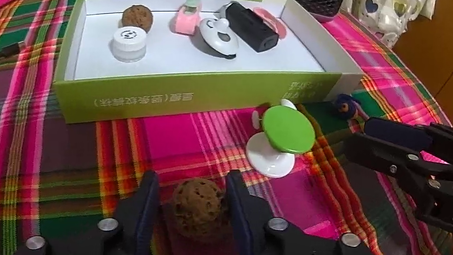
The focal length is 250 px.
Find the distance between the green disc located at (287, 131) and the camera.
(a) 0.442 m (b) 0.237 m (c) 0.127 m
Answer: c
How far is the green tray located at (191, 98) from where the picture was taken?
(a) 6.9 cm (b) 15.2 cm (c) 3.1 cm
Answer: b
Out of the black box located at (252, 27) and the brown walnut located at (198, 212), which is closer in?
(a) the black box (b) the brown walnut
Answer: b
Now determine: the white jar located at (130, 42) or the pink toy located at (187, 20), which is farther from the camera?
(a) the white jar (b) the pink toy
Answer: b
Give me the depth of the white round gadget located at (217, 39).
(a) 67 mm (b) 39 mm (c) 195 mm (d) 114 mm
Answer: c
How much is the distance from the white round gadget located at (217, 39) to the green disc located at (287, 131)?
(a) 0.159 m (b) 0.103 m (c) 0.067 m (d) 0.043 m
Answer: b
